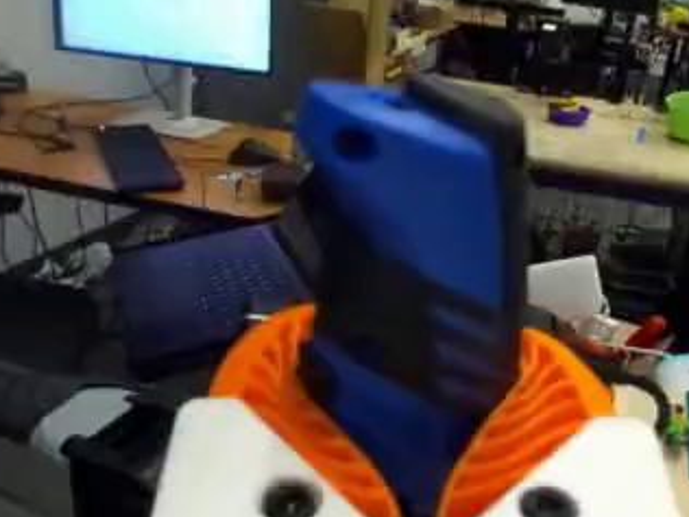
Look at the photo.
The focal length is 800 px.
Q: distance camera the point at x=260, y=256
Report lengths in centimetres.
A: 114cm.
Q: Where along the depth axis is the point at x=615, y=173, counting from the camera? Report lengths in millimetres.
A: 2115mm.
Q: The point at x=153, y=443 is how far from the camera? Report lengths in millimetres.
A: 416mm.
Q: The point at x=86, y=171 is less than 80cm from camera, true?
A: No.
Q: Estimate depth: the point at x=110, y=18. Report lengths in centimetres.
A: 207cm.
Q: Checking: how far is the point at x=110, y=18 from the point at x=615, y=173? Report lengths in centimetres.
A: 137cm.
